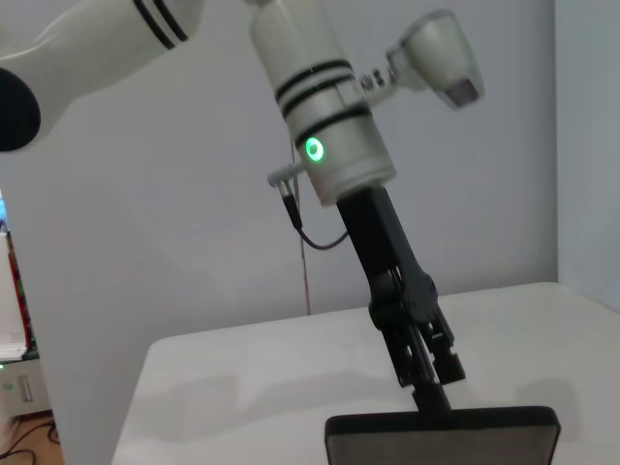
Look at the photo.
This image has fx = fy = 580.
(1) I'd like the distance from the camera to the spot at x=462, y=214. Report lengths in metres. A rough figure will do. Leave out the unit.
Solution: 0.80
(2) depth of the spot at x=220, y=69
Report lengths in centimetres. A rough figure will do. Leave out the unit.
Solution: 71
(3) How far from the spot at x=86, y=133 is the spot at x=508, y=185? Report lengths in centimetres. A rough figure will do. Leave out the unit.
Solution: 54
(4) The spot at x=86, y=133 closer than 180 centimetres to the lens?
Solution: yes
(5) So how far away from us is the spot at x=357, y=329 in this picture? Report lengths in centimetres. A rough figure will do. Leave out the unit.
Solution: 74
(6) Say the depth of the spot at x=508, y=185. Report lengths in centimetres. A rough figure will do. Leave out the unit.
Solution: 79
